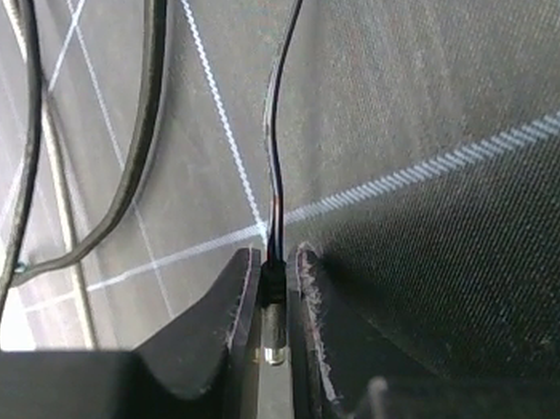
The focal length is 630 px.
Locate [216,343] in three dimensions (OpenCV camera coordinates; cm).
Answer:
(-0.9, 1.9, 9.0)

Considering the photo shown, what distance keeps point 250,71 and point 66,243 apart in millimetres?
265

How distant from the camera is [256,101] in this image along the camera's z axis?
0.152 metres

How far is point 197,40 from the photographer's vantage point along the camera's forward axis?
17.1cm

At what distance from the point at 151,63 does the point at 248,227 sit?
0.058 metres

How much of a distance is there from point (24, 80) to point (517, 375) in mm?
366

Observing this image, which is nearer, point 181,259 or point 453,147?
point 453,147

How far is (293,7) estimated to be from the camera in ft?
0.415

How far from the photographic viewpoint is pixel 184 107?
19.1 centimetres

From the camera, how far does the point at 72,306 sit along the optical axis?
462mm

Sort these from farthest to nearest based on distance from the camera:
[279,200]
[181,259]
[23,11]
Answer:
[23,11]
[181,259]
[279,200]

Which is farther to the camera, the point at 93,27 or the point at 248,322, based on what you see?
the point at 93,27

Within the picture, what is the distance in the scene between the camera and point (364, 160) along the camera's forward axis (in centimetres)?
12.3

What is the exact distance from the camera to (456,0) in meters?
0.093

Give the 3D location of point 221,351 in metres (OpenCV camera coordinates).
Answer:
(-0.008, 0.020, 0.087)

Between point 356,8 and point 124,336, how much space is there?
0.273 m

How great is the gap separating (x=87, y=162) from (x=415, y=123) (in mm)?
235

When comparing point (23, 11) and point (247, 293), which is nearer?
point (247, 293)

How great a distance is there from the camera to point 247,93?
0.155m

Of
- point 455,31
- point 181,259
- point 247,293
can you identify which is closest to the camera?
point 455,31

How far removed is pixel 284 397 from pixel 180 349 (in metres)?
0.105

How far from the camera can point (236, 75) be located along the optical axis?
0.158 metres

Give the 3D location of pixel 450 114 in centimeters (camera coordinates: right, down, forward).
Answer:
(2.8, -1.5, 10.1)
